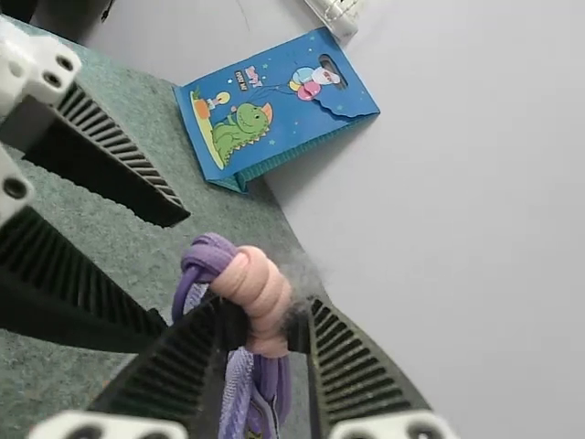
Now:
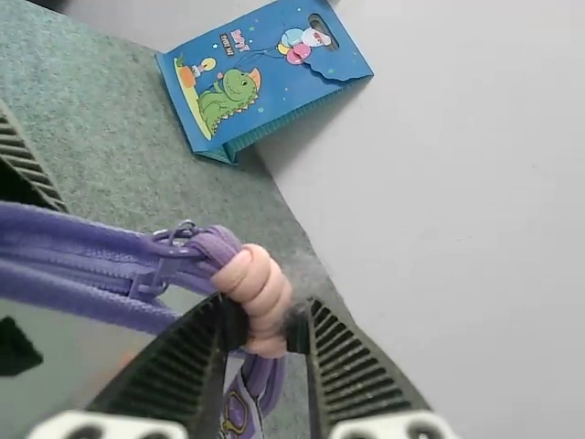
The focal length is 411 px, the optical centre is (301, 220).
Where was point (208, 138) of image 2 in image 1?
[221, 167]
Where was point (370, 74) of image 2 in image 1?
[377, 112]
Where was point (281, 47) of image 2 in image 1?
[292, 84]
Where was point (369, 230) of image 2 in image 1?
[374, 261]
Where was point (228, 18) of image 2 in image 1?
[243, 56]
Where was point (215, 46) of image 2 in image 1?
[229, 81]
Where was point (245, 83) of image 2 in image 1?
[257, 117]
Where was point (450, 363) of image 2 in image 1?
[453, 396]
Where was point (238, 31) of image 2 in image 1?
[252, 68]
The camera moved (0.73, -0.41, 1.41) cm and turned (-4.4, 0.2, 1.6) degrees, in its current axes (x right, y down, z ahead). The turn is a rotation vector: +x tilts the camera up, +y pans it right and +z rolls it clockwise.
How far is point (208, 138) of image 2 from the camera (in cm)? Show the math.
Match in image 1: (221, 167)
Lens distortion: small
With the camera's turn undone = (221, 167) rotated by (4.4, -0.2, -1.6) degrees = (217, 137)
Parallax in x = 217 - 208 = 9 px, too small to triangulate
Depth by eye ≈ 56.4 cm
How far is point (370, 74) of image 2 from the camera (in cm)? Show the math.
Match in image 1: (377, 112)
Lens distortion: small
With the camera's turn undone = (377, 112) rotated by (4.4, -0.2, -1.6) degrees = (374, 75)
Parallax in x = 374 - 370 = 4 px, too small to triangulate
Depth by eye ≈ 56.3 cm
